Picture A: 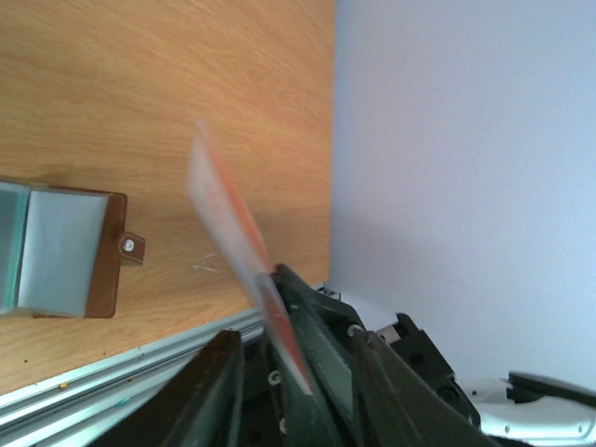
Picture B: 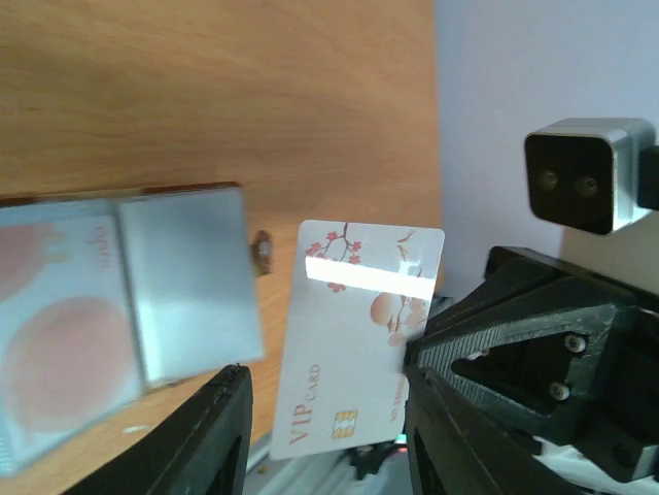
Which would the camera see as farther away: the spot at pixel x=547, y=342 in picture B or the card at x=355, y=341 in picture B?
The spot at pixel x=547, y=342 in picture B.
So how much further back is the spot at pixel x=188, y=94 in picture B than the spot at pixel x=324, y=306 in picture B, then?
9.4cm.
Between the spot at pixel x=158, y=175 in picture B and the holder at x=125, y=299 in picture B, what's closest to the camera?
The holder at x=125, y=299 in picture B.
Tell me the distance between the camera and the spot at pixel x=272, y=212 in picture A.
58.2cm.
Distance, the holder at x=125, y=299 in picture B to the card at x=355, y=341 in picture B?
11.1cm.
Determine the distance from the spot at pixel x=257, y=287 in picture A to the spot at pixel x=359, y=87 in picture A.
74.2cm.
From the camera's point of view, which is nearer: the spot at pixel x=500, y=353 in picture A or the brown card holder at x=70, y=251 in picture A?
The brown card holder at x=70, y=251 in picture A.
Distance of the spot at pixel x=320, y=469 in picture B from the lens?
34.7cm.
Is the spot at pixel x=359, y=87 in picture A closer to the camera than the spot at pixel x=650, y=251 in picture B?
Nope.
